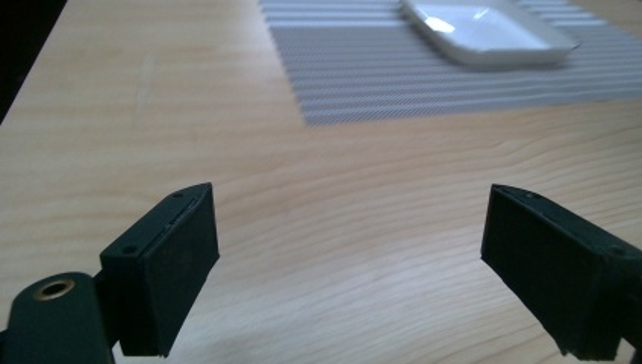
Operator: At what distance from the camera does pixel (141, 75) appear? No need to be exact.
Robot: 24 cm
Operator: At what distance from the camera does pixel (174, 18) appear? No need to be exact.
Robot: 30 cm
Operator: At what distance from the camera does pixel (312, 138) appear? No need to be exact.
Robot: 21 cm
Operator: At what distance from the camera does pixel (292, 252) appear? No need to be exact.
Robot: 16 cm
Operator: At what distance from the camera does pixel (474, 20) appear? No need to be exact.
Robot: 38 cm
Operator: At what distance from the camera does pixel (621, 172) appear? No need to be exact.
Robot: 23 cm
